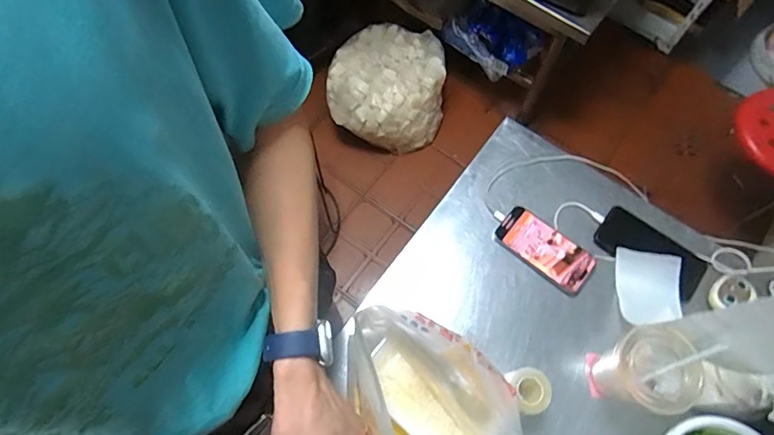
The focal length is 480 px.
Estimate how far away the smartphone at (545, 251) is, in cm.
71.4
